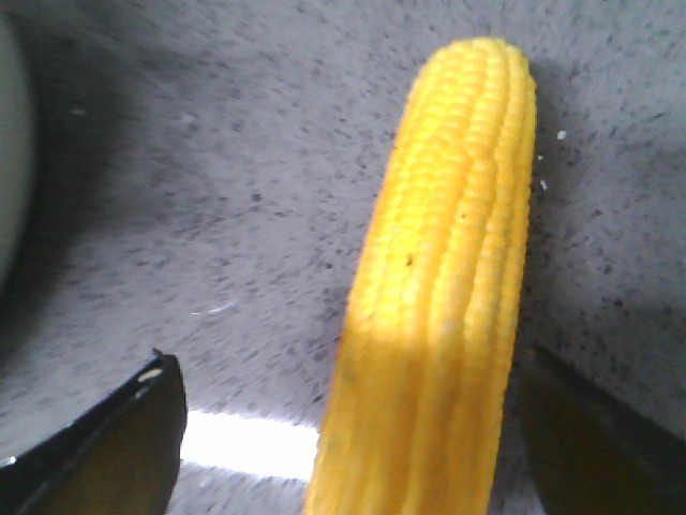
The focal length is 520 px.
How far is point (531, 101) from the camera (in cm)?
16.2
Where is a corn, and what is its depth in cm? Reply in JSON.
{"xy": [411, 428], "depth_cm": 13.4}
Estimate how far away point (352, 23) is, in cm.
22.0
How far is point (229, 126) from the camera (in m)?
0.22
